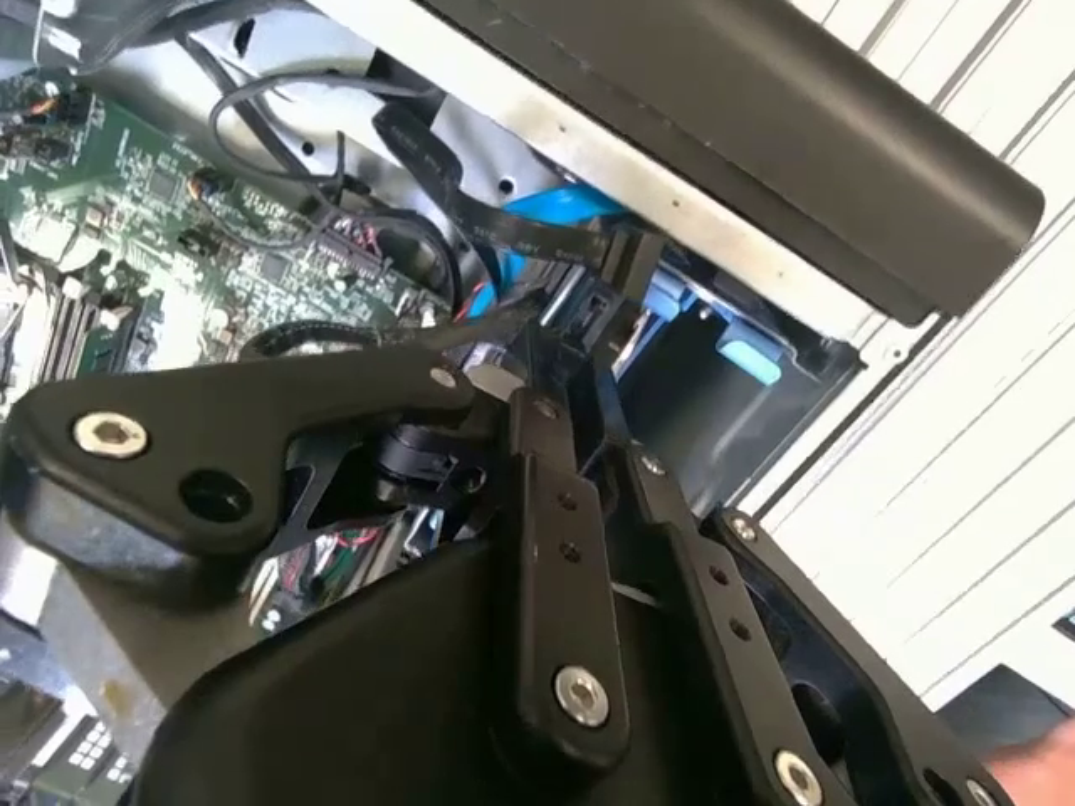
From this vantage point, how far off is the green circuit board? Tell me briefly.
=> From where the picture was taken, the green circuit board is about 30.5 cm away.
